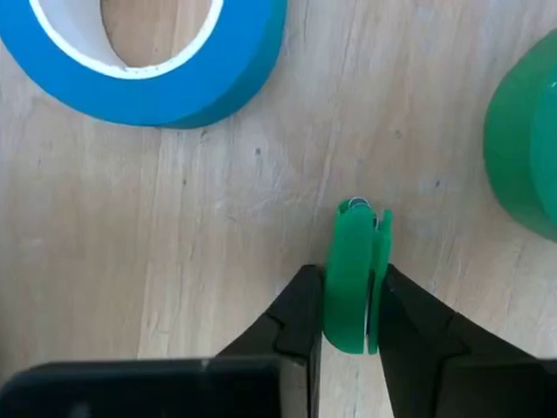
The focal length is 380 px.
What's the distance from my viewpoint to the unlabelled green staple remover at (351, 279)? Use a full sentence. -> The depth at the unlabelled green staple remover at (351, 279) is 3.5 inches.
Pixel (542, 194) is less than 1.6 inches from camera, true? Write 1 for yes and 0 for no. -> 0
Can you tell how far pixel (529, 192) is from the camera? Tell me briefly. -> From the lens, pixel (529, 192) is about 3.0 inches away.
Quick one: depth of pixel (383, 148)? Use a full sentence. -> Seen from the camera, pixel (383, 148) lies at a depth of 3.7 inches.
Figure out whether pixel (50, 253) or pixel (298, 52) is nearer the camera. Use a full sentence. -> When pixel (298, 52) and pixel (50, 253) are compared by distance to the camera, the closer is pixel (298, 52).
How much distance separates the camera from pixel (241, 279)? Use a full sentence. -> Relative to the camera, pixel (241, 279) sits at a depth of 4.2 inches.
What's the z-distance of pixel (403, 72) from the camera? Tell me briefly. -> The depth at pixel (403, 72) is 3.5 inches.
